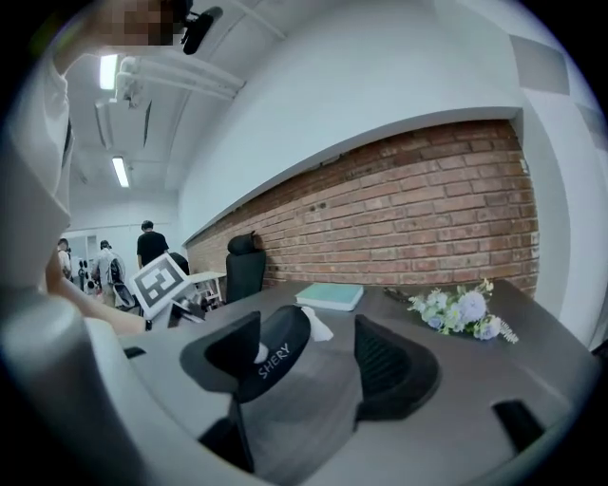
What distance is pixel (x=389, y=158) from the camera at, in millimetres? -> 546 millimetres
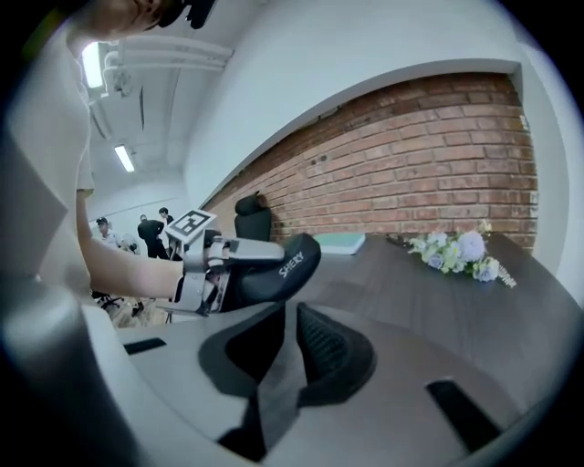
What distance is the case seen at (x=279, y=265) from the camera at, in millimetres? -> 180 millimetres
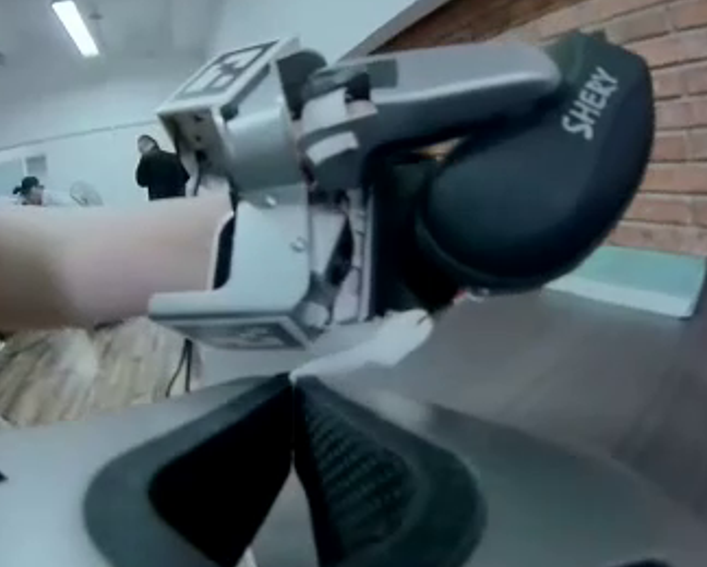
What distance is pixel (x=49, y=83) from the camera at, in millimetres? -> 2773 millimetres
